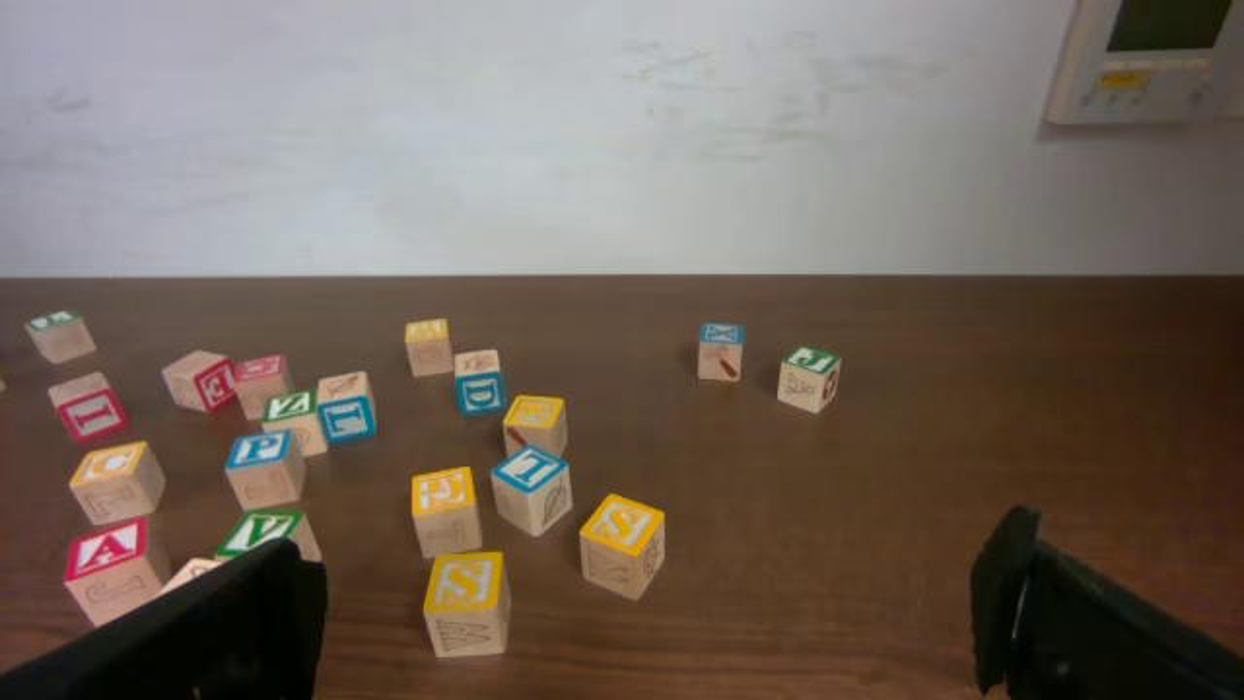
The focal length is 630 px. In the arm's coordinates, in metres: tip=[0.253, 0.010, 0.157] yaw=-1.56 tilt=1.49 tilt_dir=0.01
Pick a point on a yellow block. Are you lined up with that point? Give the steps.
Yellow block: pixel (624, 524)
Going straight down, the gripper lands: below the picture
Gap right in the picture: about -0.002 m
Gap up in the picture: about 0.151 m
Picture right, in the arm's axes = (cos(yaw), sin(yaw)) = (cos(-1.56), sin(-1.56)) = (0.011, -1.000)
Picture up, in the arm's axes = (-sin(yaw), cos(yaw)) = (1.000, 0.011)
Move = gap right * picture right + gap up * picture up = -0.002 * (0.011, -1.000) + 0.151 * (1.000, 0.011) = (0.151, 0.004) m
Goal = tip + move = (0.253, 0.010) + (0.151, 0.004) = (0.404, 0.014) m
Length of the move = sqrt(0.151^2 + 0.004^2) = 0.151 m
Lined up (within 0.02 m)? 0.151 >= 0.02, so no
